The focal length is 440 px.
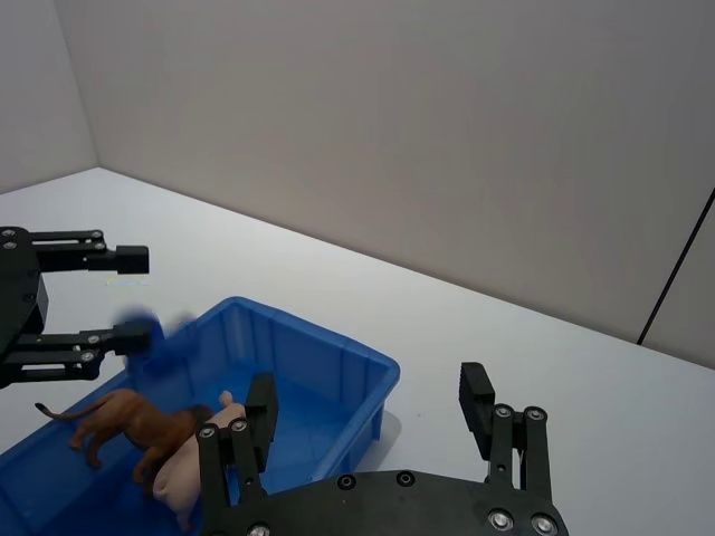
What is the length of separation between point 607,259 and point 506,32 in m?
0.253

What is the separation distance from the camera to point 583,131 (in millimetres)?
422

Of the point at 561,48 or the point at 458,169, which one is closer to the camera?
the point at 561,48

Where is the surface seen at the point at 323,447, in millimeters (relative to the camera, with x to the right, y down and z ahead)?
(-26, 144, 354)

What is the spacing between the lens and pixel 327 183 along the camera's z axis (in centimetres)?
61.0

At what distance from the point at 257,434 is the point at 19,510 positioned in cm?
24.1

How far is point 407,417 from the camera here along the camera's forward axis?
387 mm

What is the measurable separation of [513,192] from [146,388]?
40.6cm

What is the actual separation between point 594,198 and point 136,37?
683 millimetres

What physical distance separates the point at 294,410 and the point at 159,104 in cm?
57.5

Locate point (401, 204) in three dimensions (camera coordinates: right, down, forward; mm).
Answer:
(58, -81, 564)

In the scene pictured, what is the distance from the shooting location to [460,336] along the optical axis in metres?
0.481

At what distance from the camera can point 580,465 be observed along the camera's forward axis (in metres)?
0.352

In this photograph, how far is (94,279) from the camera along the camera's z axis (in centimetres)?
54.9

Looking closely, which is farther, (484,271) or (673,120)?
(484,271)

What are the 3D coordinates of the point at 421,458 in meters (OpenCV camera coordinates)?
(0.053, 0.153, 0.353)

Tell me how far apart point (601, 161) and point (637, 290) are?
0.145 m

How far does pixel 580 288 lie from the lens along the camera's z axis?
491 millimetres

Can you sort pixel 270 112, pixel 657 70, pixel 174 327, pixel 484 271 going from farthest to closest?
pixel 270 112 > pixel 484 271 > pixel 174 327 > pixel 657 70

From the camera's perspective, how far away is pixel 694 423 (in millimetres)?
389

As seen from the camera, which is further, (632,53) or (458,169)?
(458,169)

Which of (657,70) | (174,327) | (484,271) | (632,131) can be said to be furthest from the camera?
(484,271)

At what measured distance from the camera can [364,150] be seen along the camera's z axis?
0.557 meters
